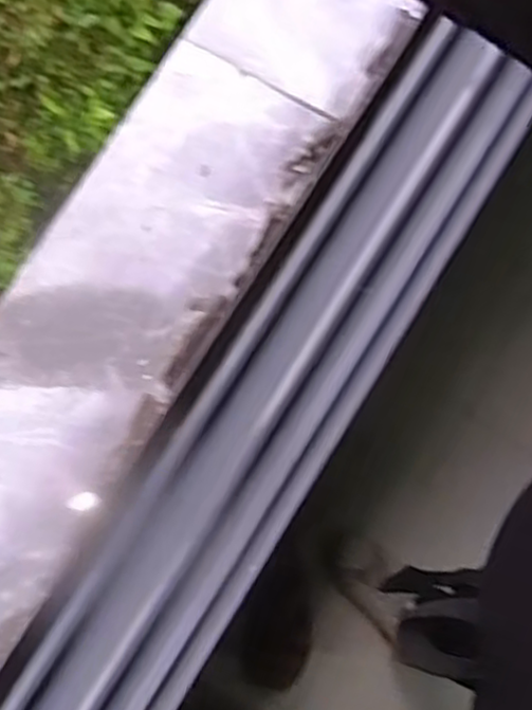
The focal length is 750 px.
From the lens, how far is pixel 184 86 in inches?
19.01

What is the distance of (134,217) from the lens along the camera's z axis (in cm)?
44.2

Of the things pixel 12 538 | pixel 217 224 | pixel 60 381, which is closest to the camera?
pixel 12 538

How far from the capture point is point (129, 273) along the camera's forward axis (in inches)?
16.88

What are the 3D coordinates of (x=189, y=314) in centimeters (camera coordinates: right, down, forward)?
(-4.4, -2.1, 42.8)

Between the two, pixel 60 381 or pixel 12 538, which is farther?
pixel 60 381

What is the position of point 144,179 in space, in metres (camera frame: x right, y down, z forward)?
(-0.071, -0.094, 0.451)

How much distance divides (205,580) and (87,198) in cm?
22.3

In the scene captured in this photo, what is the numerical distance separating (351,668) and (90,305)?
96.2 centimetres

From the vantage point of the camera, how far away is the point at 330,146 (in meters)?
0.483

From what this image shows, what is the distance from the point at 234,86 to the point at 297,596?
933 millimetres

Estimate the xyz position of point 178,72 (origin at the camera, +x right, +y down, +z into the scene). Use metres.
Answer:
(-0.056, -0.156, 0.485)

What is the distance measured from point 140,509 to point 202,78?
25.2 centimetres

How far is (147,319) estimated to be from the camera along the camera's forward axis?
1.386 feet

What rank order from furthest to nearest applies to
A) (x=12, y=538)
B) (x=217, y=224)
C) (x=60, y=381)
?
(x=217, y=224), (x=60, y=381), (x=12, y=538)

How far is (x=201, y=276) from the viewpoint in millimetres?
437

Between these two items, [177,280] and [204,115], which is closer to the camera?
[177,280]

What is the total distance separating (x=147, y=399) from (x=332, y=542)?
0.979 metres

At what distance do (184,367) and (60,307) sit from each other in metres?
0.076

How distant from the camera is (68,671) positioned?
366 mm

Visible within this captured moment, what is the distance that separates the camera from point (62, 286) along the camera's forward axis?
1.375 ft

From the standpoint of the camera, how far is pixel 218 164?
1.528 ft

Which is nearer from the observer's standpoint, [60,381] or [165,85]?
[60,381]
